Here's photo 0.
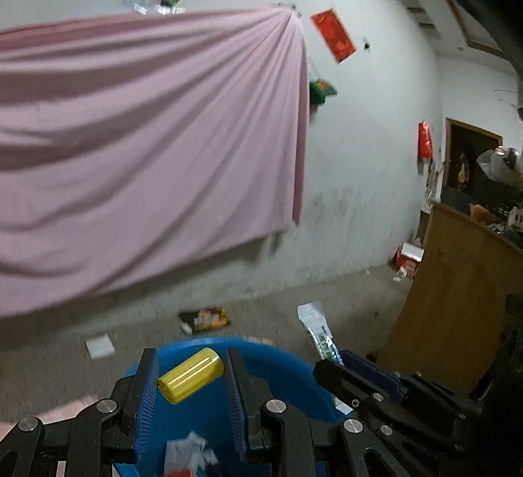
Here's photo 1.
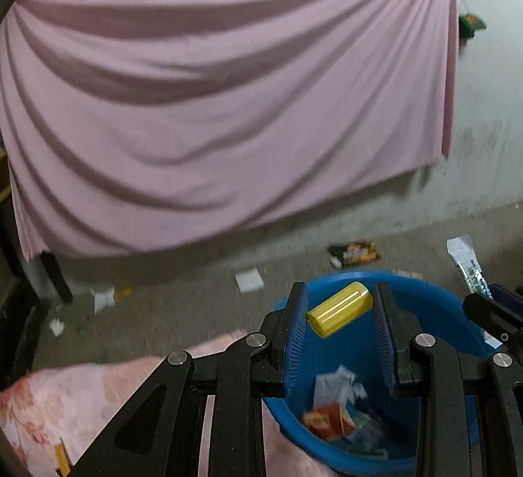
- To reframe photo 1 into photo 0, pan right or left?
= right
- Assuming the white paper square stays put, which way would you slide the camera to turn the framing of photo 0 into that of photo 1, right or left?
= left
